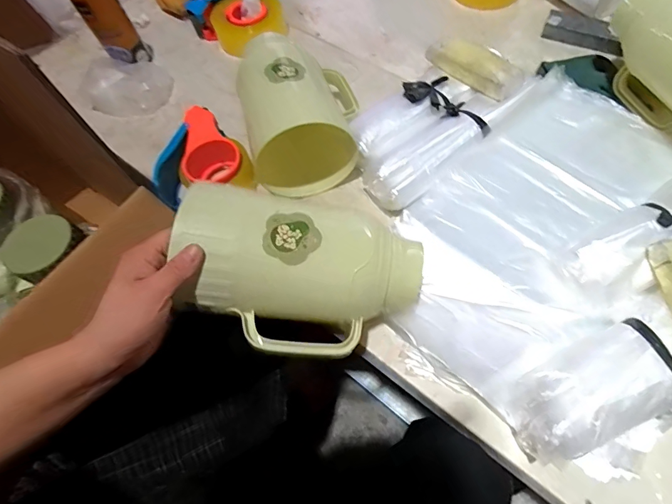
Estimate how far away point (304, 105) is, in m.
0.551
